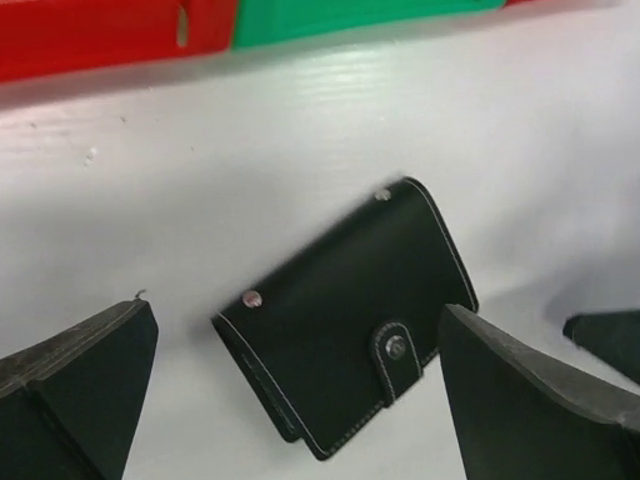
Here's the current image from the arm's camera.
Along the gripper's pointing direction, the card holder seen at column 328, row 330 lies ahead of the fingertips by 3.1 cm.
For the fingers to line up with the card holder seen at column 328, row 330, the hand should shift 1.1 cm right.
